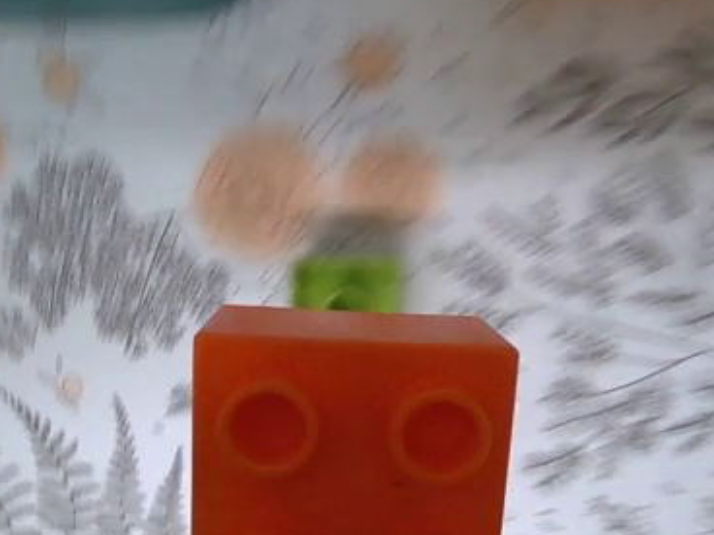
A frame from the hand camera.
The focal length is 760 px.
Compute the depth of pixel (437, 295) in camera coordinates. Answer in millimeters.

235

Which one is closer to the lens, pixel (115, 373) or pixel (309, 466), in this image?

pixel (309, 466)

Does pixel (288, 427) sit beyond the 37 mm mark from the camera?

Yes.

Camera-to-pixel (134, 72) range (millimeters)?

251

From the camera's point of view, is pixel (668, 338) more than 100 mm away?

Yes.

